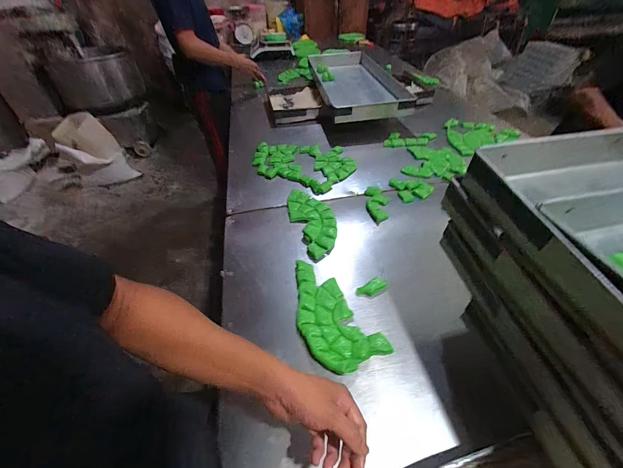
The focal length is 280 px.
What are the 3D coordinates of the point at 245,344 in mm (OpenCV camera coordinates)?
(-83, 139, 347)

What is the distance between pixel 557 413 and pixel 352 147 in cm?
97.6

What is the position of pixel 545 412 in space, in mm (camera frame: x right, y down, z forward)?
(341, 260, 404)

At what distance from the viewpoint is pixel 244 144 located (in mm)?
1626

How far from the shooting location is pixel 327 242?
28.78 inches

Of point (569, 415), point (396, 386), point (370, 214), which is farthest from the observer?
point (370, 214)

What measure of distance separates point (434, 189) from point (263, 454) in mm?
831

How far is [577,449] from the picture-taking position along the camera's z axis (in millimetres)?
369

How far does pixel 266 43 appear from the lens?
2.346 metres

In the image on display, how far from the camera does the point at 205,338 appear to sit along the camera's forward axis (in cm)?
34.3

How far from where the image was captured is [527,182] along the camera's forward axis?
0.484 m

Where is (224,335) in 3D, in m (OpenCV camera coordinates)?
(-0.110, 0.129, 0.353)

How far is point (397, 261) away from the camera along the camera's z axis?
0.693m

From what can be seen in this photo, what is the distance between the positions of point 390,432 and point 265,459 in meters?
0.206

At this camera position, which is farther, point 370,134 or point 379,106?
point 370,134

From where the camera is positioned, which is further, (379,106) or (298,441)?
(379,106)

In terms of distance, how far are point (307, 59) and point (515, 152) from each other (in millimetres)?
1829

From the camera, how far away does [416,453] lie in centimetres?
43.5

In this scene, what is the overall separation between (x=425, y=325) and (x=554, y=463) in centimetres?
25.3

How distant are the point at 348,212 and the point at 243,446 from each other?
60.8 cm

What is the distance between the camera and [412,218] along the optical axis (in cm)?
80.6

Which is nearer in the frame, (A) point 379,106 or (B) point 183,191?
(A) point 379,106

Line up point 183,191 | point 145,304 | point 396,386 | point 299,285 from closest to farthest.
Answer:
point 145,304, point 396,386, point 299,285, point 183,191
